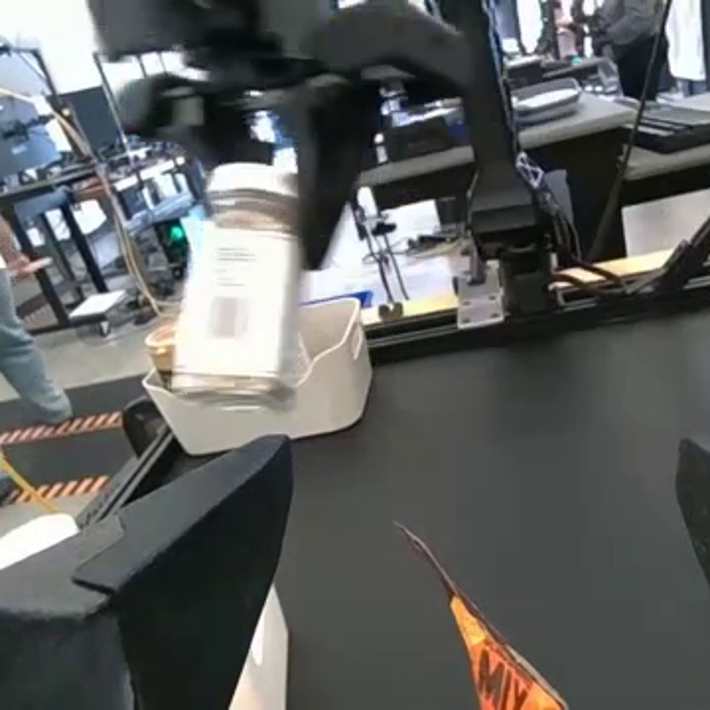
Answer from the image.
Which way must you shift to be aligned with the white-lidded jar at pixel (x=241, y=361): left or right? Pretty sure it's left.
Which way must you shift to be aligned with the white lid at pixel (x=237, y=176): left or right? Pretty sure it's left.
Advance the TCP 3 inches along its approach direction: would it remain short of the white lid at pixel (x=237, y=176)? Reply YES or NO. YES
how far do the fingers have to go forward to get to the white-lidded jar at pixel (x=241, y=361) About 13.7 centimetres, forward only.
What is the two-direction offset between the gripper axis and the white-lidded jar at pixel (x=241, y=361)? Go 8.4 centimetres to the left and 3.0 centimetres down.
